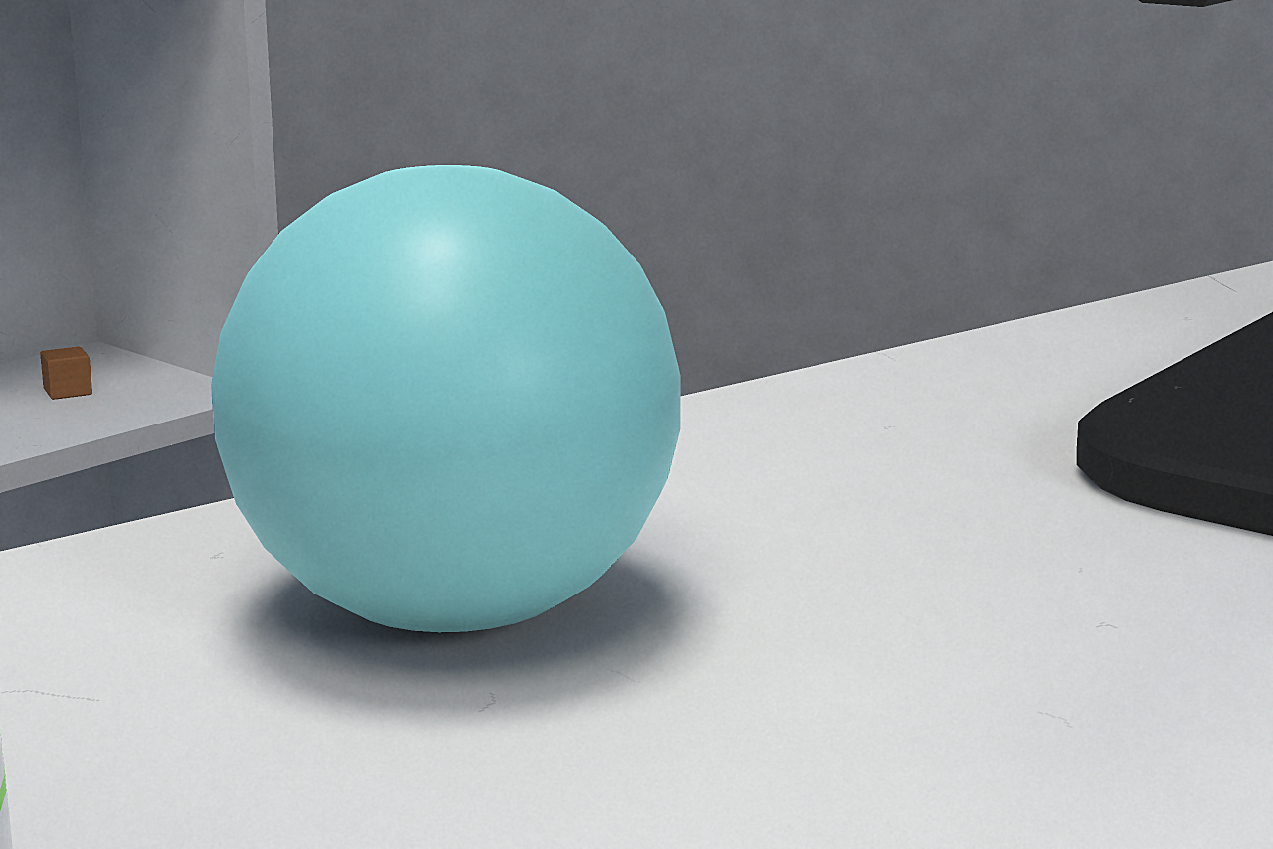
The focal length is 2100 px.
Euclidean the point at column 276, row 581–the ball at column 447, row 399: 74 mm
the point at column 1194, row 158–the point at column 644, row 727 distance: 2595 mm
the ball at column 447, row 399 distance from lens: 281 mm
